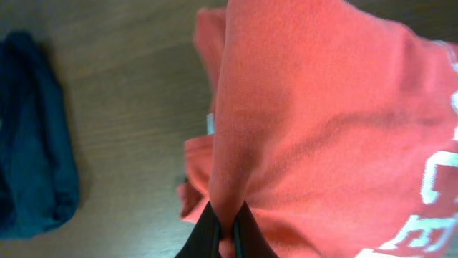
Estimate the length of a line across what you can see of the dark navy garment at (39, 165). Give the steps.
Actual span ≈ 22.3 cm
Edges: (39, 51), (39, 233)
Span in pixels = 233 − 51 = 182 px
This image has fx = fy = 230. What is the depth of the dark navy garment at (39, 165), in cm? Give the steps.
Depth = focal length × actual span / span in pixels = 230 × 22.3 / 182 = 28.2 cm
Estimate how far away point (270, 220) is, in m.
0.107
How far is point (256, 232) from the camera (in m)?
0.066
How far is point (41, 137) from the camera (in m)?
0.280
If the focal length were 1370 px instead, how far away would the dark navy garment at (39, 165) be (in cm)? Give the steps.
Depth = focal length × actual span / span in pixels = 1370 × 22.3 / 182 = 167.9 cm
